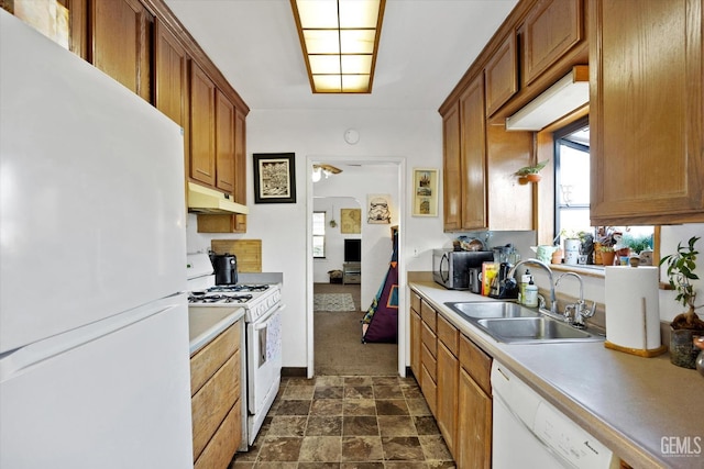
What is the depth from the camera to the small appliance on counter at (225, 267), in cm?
284.6
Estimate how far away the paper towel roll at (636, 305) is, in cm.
117.8
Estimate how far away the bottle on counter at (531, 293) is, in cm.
202.0
